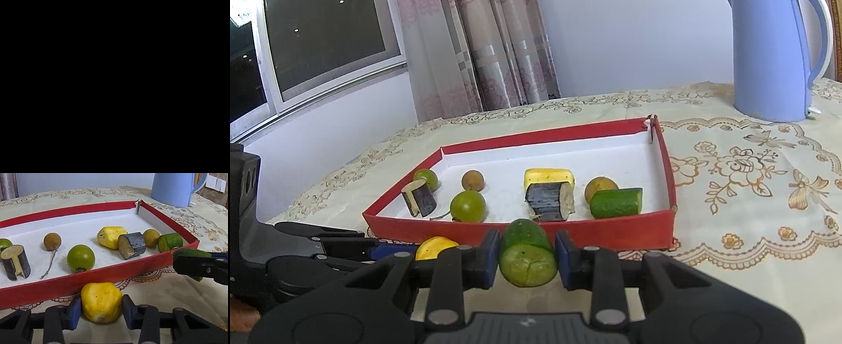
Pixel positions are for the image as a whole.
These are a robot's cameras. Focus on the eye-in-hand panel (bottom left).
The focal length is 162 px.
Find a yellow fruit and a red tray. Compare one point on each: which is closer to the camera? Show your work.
Yellow fruit: at (101, 303), depth ≈ 13.8 cm
Red tray: at (60, 290), depth ≈ 16.3 cm
Comparison: 13.8 < 16.3
Closer: yellow fruit
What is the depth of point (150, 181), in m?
1.02
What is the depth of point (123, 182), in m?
1.05
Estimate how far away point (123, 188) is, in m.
0.63
